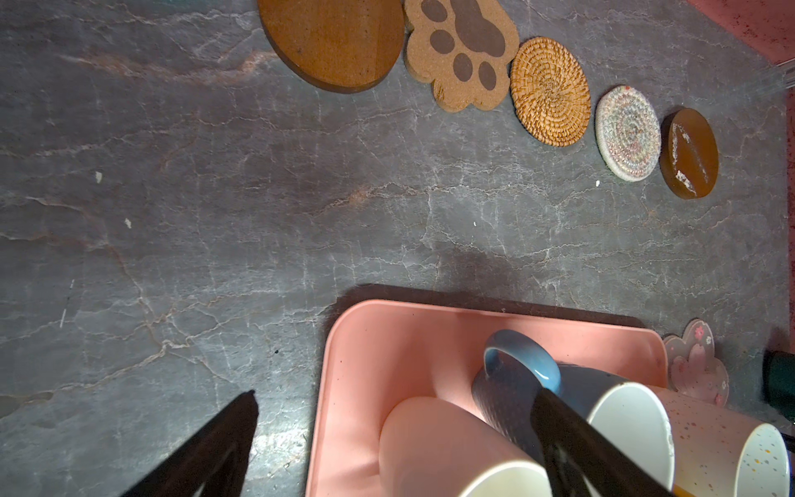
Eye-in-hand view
claw alignment to the blue mug located at (622, 418): Right: 15.0cm, down: 8.8cm.
jaw tip to the tray located at (404, 351) distance: 12.9cm.
sideways offset of the white cup located at (443, 454) from fingertips: Right: 2.6cm.
